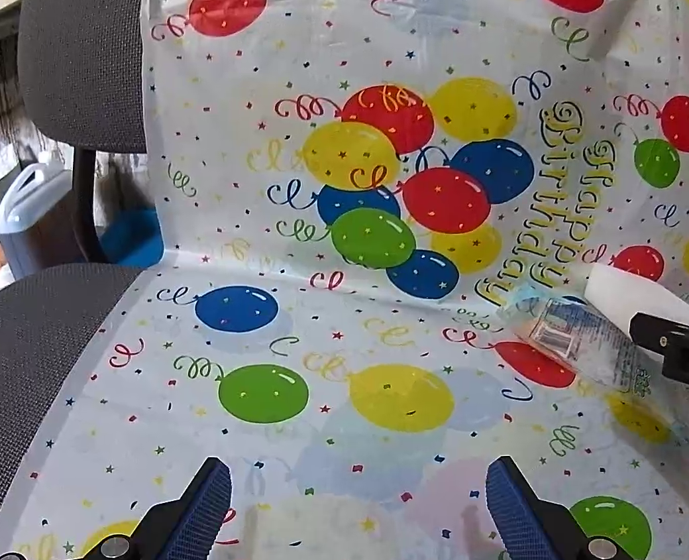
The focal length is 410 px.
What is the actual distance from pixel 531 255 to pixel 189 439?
239 mm

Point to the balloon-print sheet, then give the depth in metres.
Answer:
(326, 372), 0.197 metres

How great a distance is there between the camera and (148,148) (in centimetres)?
24.6

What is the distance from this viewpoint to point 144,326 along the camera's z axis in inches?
8.59

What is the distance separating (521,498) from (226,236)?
0.824ft

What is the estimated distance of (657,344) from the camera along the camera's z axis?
0.535 feet

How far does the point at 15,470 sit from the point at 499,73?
31.3 centimetres

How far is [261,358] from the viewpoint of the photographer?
0.204m

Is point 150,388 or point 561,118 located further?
point 561,118

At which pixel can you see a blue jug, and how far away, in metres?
[35,219], 0.576 metres

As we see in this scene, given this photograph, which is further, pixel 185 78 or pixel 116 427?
pixel 185 78

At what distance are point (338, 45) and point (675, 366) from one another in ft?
0.755

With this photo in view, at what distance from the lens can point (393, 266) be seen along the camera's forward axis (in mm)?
269

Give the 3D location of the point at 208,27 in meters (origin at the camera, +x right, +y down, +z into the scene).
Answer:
(-0.080, -0.155, 0.201)

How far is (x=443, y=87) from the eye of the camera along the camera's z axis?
20.1 cm

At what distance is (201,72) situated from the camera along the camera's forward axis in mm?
215

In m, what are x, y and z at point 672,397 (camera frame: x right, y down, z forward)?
(0.211, 0.063, 0.192)

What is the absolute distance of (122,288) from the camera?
0.808ft

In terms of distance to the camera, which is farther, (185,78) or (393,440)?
(185,78)
